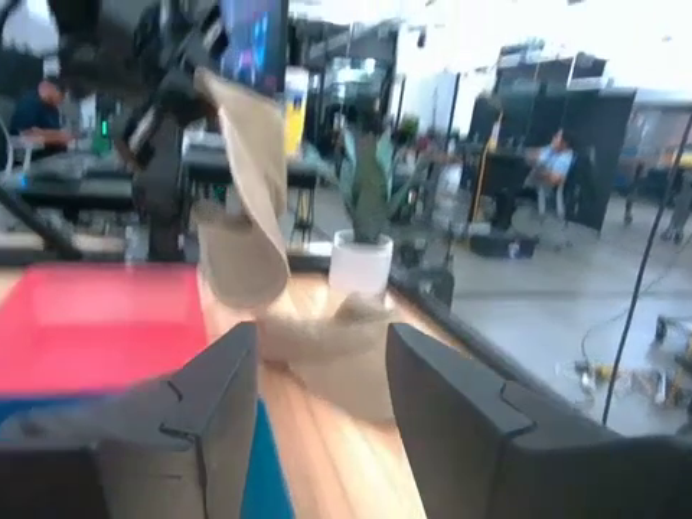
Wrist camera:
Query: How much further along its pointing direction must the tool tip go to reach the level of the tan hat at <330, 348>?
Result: ~31.8 cm
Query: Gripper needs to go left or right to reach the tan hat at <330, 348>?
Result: right
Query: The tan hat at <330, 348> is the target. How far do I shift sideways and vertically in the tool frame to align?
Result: right 3.7 cm; down 19.2 cm
